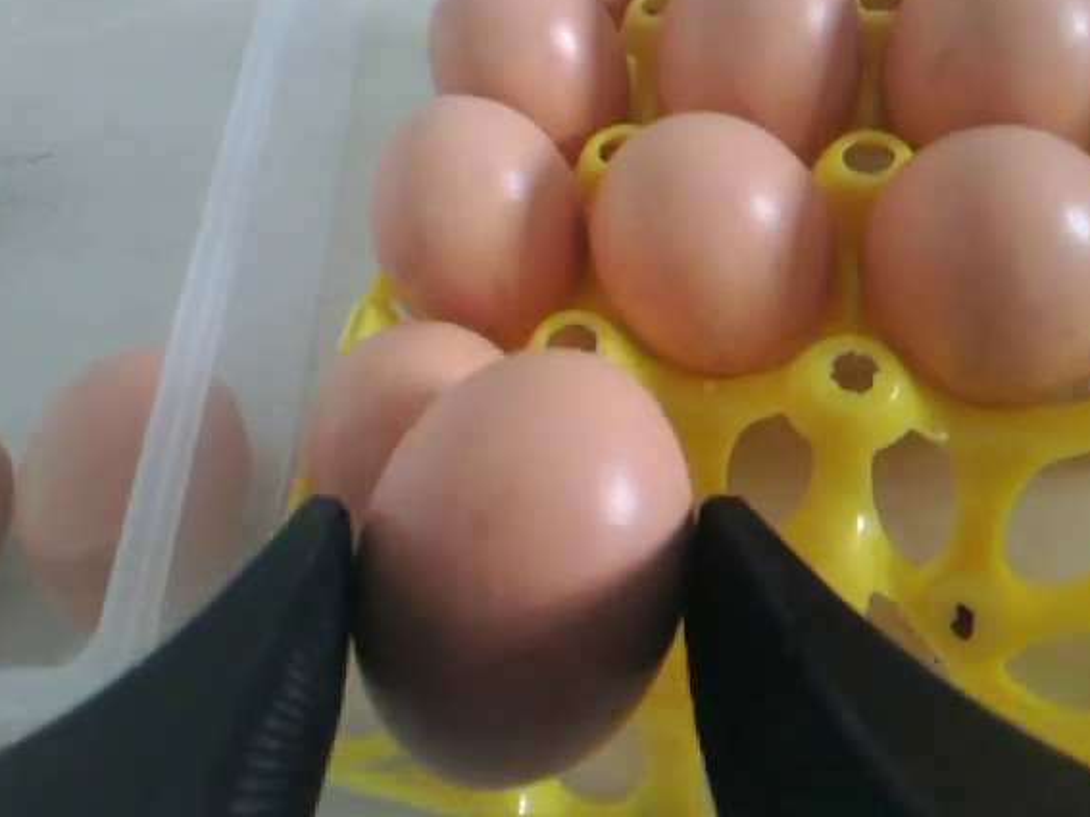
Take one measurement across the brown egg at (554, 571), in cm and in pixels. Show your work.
True size ≈ 3.7 cm
Edge pixels: (360, 549), (680, 586)
Size in the image = √((680 - 360)² + (586 - 549)²) = 322 px
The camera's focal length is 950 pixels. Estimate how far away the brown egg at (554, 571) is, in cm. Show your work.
Distance from the camera = focal length × true size / size in the image = 950 × 3.7 / 322 = 10.9 cm
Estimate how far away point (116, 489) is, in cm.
18.3
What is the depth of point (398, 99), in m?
0.295
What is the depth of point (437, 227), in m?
0.176
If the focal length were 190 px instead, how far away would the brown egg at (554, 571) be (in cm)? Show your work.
Distance from the camera = focal length × true size / size in the image = 190 × 3.7 / 322 = 2.2 cm
